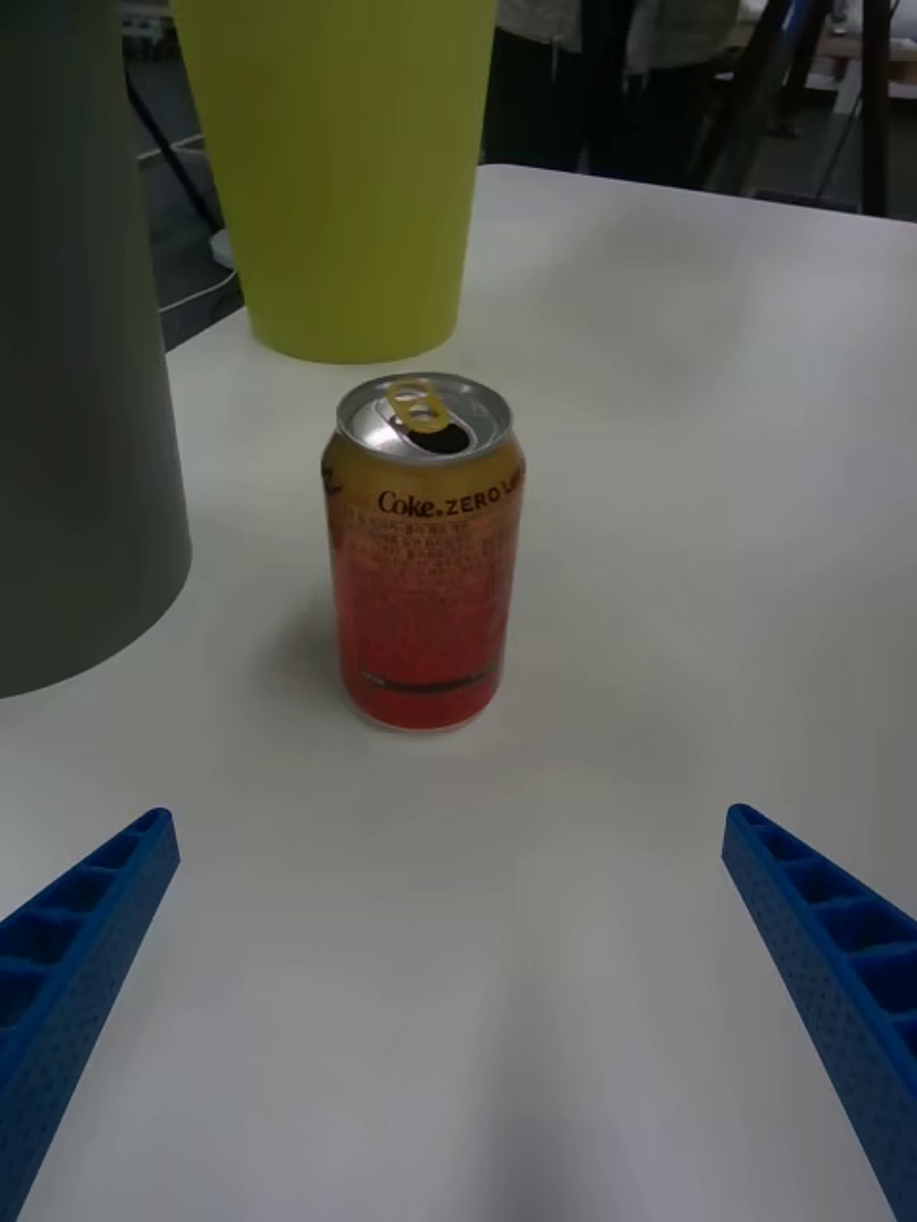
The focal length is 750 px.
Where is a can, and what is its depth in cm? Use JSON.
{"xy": [425, 503], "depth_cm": 22.1}
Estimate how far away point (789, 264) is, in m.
0.72
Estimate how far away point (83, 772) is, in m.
0.28
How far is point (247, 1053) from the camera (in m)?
0.22
